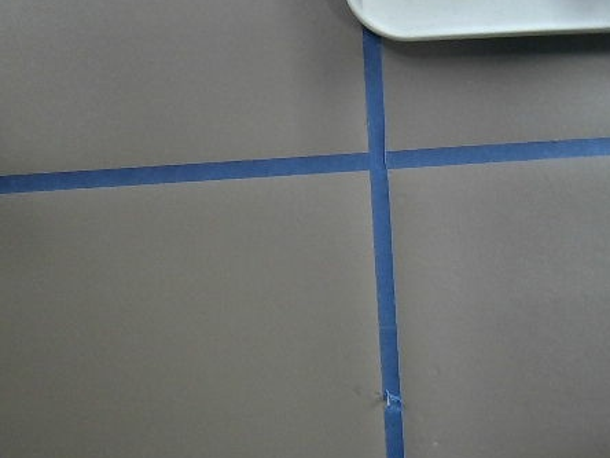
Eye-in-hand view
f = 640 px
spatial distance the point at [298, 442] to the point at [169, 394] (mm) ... 77
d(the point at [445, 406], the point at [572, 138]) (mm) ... 164
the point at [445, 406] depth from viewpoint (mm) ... 354
